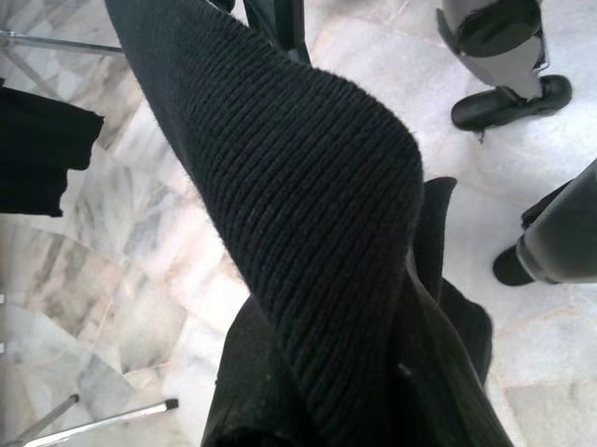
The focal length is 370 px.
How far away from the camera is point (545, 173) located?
2.163 ft

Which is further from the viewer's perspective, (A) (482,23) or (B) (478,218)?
(B) (478,218)

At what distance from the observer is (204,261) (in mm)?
1020

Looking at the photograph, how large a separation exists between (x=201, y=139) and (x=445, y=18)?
15.84 inches

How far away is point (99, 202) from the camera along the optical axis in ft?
4.012

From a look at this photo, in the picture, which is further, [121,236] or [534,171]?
[121,236]

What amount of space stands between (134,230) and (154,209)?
0.331ft

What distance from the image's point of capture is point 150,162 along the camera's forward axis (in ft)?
3.692

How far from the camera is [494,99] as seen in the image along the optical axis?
0.675 metres

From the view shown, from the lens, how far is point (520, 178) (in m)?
0.677

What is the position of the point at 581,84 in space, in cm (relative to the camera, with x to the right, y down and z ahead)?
(48.7, -24.6, 64.7)

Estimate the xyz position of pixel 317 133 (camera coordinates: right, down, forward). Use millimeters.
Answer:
(3, -14, 58)

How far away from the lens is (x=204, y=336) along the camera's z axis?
3.300 ft

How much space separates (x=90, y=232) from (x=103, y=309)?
258 millimetres

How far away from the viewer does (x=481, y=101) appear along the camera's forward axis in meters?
0.692

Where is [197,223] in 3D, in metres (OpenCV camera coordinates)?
(-0.282, -0.009, 1.039)

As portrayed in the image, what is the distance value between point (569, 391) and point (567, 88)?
1.675ft

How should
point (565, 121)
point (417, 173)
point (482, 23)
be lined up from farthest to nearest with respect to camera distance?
point (565, 121), point (482, 23), point (417, 173)

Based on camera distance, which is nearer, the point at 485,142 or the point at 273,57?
the point at 273,57

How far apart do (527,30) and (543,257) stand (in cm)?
21.3

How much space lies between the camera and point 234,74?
0.062 meters

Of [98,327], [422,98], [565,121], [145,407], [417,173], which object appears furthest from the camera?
[98,327]

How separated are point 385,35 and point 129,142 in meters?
0.816
